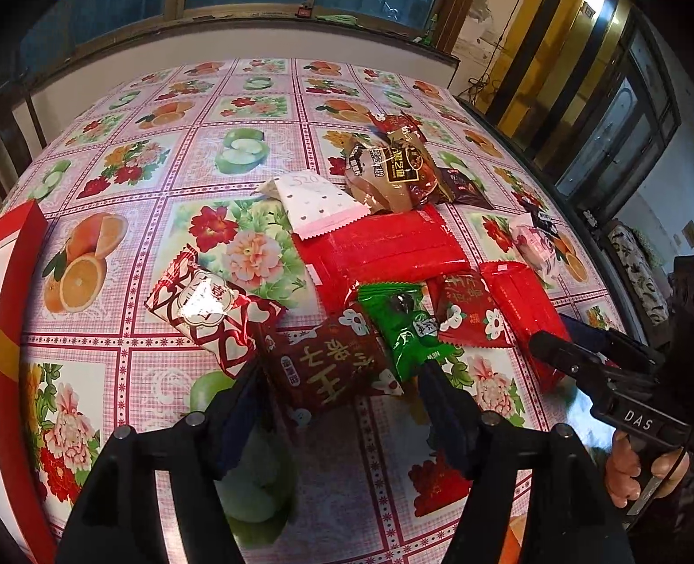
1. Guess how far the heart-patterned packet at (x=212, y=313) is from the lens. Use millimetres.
about 118 mm
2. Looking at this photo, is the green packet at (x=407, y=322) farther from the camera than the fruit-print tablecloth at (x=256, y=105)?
no
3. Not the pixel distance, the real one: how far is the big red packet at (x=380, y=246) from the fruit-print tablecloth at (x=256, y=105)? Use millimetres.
about 276 mm
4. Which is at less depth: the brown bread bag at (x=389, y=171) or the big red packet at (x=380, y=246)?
the big red packet
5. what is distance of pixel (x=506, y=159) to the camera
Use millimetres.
about 382 mm
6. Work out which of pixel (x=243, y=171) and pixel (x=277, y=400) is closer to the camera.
pixel (x=277, y=400)
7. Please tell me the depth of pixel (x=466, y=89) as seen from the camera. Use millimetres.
about 1121 mm
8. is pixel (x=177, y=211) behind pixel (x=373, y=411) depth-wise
yes
